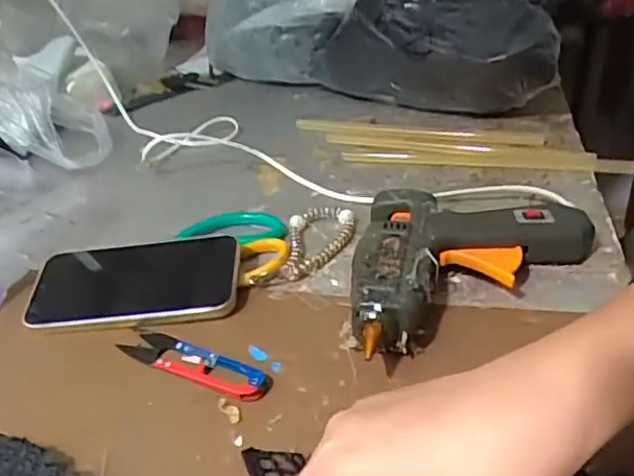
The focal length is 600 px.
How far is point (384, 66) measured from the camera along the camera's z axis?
0.702m

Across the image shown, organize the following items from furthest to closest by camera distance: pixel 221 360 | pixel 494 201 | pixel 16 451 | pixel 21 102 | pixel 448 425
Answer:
pixel 21 102, pixel 494 201, pixel 221 360, pixel 16 451, pixel 448 425

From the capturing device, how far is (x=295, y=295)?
448 mm

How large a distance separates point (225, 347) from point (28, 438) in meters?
0.126

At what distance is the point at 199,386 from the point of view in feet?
1.233

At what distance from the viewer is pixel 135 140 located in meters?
0.723

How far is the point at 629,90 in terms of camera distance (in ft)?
4.108

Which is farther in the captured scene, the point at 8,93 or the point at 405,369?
the point at 8,93

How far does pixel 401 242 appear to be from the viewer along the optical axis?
0.411m

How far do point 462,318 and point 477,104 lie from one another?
0.322m

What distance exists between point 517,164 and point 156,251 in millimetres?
334

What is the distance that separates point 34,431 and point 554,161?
47.5 cm

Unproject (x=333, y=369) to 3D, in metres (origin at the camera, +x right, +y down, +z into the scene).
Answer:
(0.010, 0.083, 0.381)

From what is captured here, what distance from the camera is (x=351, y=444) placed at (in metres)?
0.230

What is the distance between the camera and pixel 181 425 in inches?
14.11

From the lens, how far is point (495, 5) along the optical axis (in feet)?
2.103

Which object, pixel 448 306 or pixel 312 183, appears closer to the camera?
pixel 448 306

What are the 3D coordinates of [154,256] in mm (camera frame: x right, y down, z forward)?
(-128, 14, 476)

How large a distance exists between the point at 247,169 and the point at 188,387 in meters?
0.304

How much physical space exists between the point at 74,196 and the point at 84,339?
9.66 inches

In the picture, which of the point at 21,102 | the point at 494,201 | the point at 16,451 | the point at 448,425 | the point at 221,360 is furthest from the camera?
the point at 21,102

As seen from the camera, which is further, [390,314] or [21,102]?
[21,102]

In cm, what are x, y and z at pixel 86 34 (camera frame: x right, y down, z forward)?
(-35.5, -31.1, 92.7)
